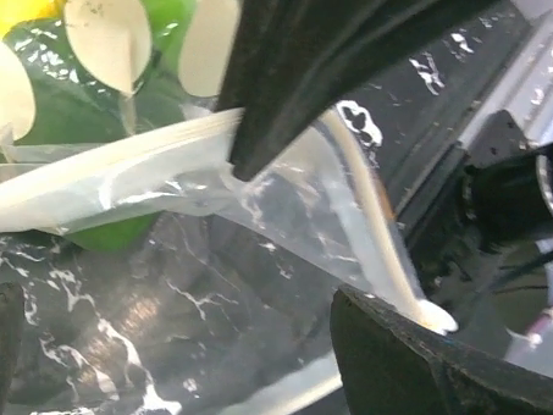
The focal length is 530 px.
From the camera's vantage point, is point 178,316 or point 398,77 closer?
point 178,316

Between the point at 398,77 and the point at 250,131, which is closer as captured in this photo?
the point at 250,131

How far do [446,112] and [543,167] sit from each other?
0.322 feet

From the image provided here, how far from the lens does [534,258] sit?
0.386 metres

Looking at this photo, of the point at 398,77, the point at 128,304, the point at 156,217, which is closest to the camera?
the point at 128,304

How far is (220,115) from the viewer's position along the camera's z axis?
120 mm

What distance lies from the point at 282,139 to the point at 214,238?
0.157 meters

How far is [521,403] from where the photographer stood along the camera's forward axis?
0.076 meters

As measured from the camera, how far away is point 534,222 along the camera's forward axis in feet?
1.212

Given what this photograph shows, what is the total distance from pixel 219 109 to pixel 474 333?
1.056ft

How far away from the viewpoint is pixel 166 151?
0.114 meters

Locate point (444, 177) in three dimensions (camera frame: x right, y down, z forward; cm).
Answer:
(12.1, -2.1, 41.6)

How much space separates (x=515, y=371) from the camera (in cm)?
9.6

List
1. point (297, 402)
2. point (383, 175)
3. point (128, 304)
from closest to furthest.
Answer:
point (128, 304) < point (297, 402) < point (383, 175)

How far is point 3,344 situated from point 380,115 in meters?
0.316

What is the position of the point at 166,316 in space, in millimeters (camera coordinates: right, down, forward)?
(-54, 54, 252)

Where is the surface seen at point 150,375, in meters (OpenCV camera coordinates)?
(-0.059, 0.079, 0.239)

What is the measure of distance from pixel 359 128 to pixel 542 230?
132 mm

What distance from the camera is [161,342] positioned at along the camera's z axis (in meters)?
0.246

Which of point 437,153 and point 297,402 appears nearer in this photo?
point 297,402

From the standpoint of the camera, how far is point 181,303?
0.258 meters

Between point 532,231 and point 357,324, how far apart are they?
0.918 ft

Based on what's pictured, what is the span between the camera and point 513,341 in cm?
41.2
